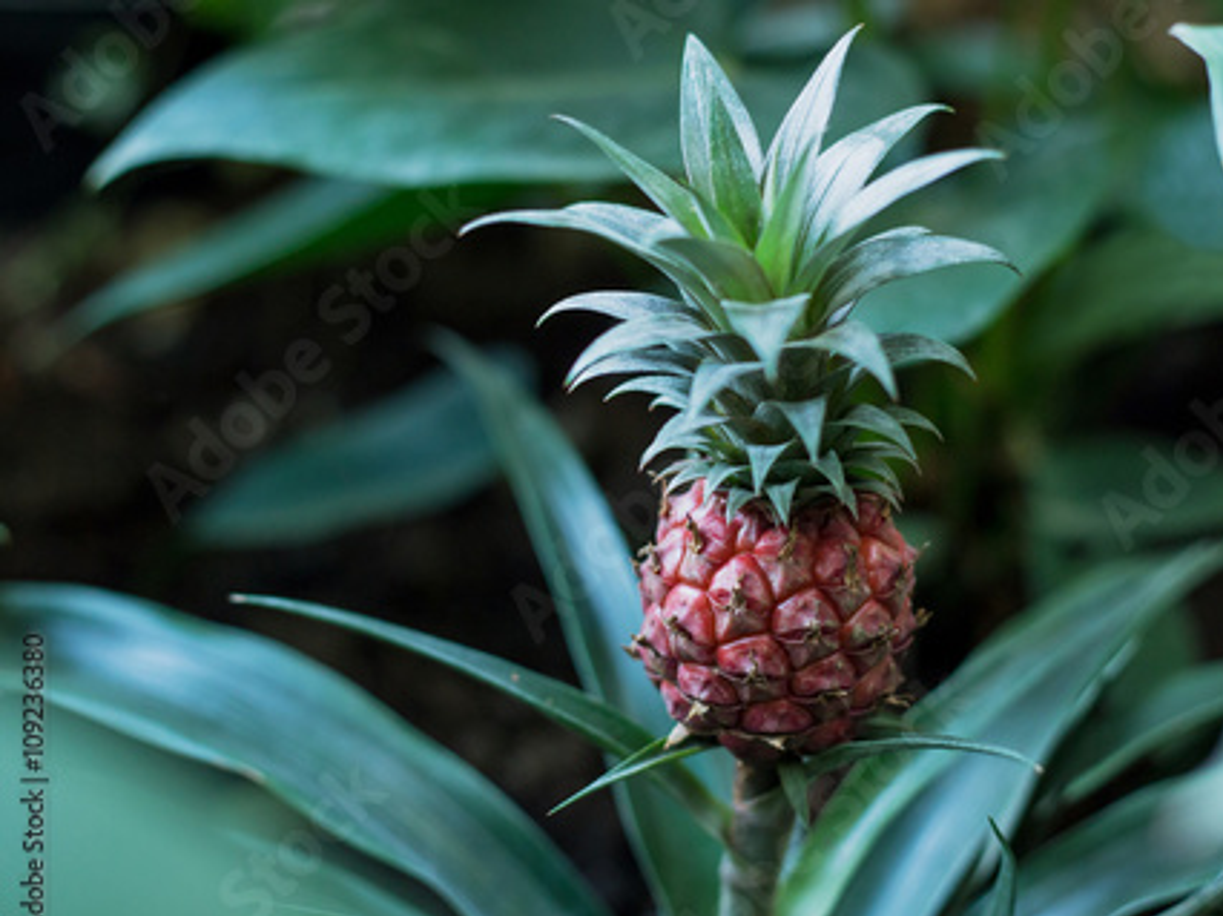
From end to end, how long is the pineapple in cm? Answer in JSON.
Answer:
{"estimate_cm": 17.6}
From the camera, how far is the pineapple in cm? Answer in JSON.
Answer:
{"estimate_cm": 50.2}
How much is the distance from the pineapple near (x=770, y=412) to the thick waxy leaf near (x=526, y=693) in cm? Answer in JSON.
Answer:
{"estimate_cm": 9.8}
